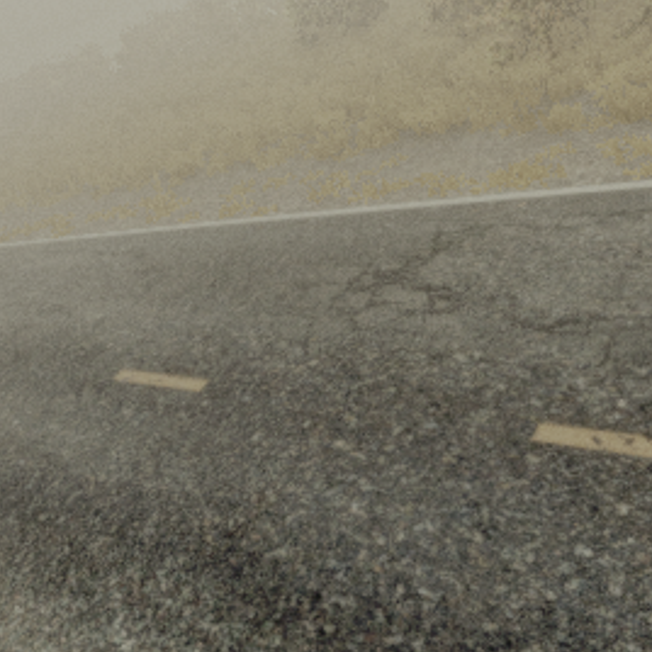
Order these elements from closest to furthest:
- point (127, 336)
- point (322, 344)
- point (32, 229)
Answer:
point (322, 344) < point (127, 336) < point (32, 229)

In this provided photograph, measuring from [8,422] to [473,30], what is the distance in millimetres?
10910

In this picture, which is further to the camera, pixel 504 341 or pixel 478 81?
pixel 478 81

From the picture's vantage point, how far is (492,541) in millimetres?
5777

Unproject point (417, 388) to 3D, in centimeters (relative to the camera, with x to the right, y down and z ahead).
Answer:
(71, 46, 723)

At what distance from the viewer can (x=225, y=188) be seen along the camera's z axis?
553 inches

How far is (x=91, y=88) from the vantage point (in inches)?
1149

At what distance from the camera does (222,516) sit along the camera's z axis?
6.84m

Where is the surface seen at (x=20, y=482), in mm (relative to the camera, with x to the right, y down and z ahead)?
(-3309, 1679, 8361)

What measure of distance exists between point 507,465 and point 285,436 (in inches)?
77.4

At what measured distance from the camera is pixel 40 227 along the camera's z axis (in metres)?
16.7

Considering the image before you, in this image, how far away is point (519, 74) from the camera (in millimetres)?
11692

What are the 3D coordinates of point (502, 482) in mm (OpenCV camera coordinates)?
(1136, 1012, 6115)

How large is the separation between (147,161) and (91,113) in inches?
389

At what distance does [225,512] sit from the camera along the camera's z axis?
687 cm

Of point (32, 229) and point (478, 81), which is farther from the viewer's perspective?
point (32, 229)

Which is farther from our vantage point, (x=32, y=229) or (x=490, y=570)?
(x=32, y=229)

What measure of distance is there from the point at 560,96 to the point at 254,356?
6140 mm

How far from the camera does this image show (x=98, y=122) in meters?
21.9

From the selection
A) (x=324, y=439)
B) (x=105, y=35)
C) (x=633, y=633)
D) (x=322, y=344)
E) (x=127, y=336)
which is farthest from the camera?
(x=105, y=35)

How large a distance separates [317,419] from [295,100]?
10.1 m

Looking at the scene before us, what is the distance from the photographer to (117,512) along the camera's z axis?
739 cm

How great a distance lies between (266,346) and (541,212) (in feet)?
10.7
